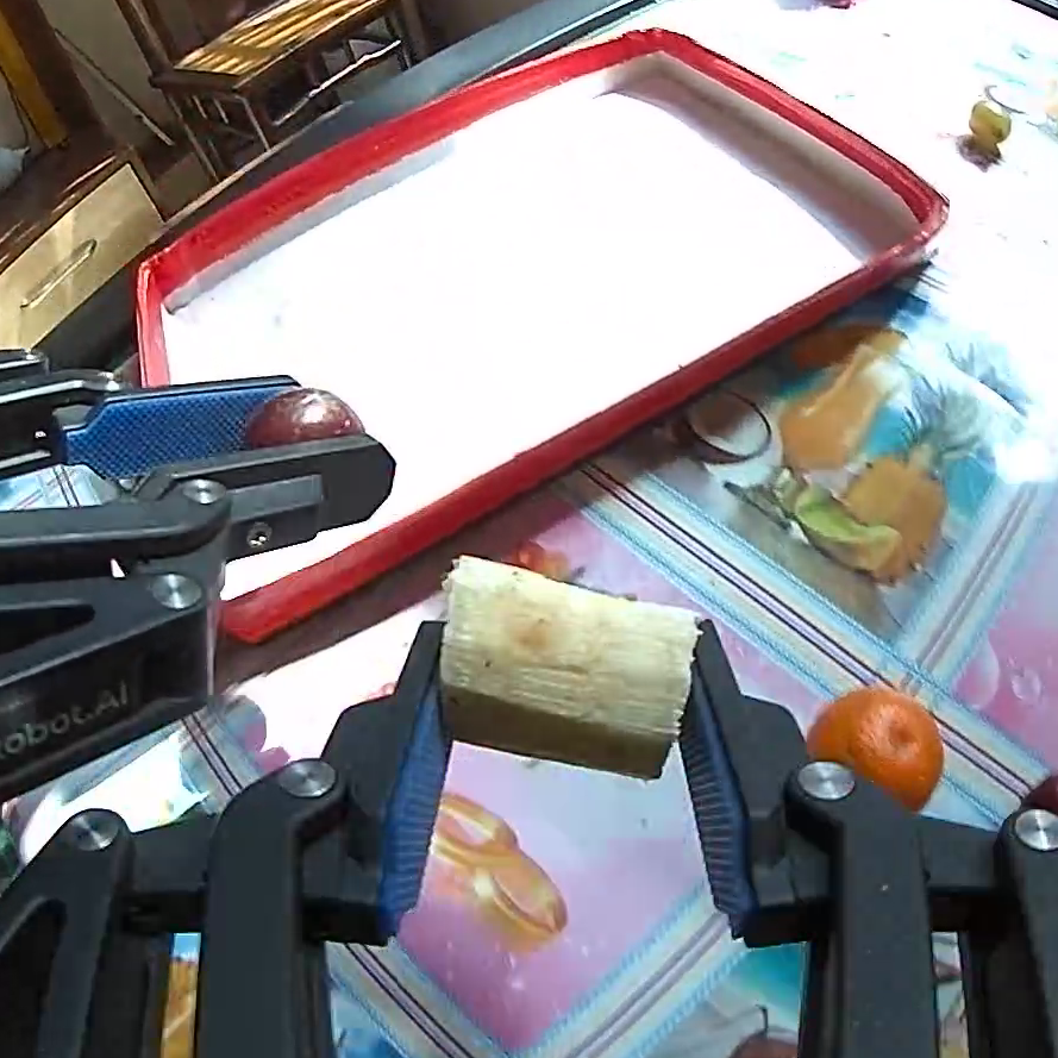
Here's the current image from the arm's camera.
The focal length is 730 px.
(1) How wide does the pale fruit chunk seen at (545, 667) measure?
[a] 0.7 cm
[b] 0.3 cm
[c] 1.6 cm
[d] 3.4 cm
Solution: d
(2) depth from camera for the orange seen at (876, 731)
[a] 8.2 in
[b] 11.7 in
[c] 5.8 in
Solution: c
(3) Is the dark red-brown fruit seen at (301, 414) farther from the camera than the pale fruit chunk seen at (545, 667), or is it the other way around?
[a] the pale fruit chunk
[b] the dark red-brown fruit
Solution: b
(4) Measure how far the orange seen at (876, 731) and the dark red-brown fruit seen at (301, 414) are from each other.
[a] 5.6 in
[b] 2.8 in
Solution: a
